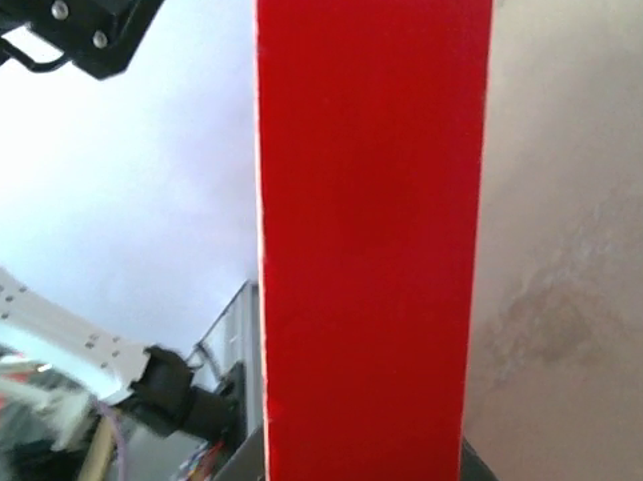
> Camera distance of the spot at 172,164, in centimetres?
84.6 cm
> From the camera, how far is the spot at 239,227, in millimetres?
907 mm
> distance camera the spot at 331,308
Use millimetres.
60 mm
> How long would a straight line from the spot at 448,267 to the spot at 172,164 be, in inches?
32.8 in
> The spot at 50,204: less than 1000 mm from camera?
Yes
